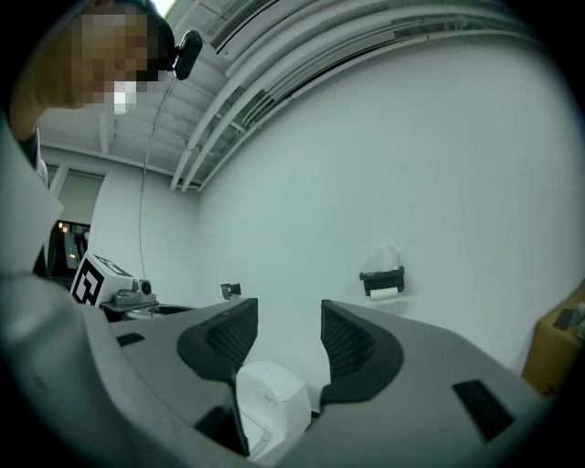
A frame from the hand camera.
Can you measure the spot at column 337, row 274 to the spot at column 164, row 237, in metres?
2.340 metres.
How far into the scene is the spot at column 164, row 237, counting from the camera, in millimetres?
1620 millimetres.
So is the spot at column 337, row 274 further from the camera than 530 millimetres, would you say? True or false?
True.
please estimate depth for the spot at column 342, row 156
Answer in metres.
0.720 metres.
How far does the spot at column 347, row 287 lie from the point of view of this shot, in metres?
0.617 metres.
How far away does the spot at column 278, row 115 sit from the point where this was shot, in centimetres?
116.0 centimetres.
